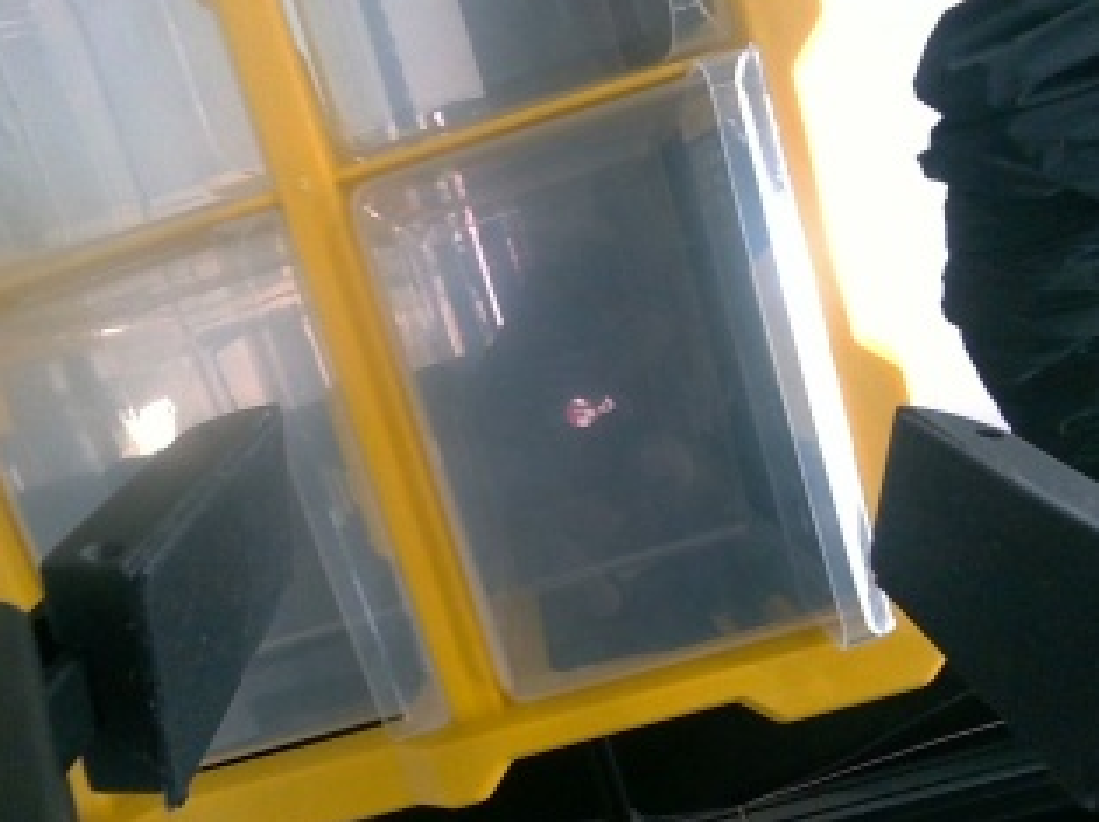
Prompt: open gripper how much for the organizer at pixel (x=593, y=274)? Report lengths in centimeters. Round it.
Response: 8

Prompt: Estimate depth: the organizer at pixel (x=593, y=274). Report lengths in centimeters. Round it.
Response: 15

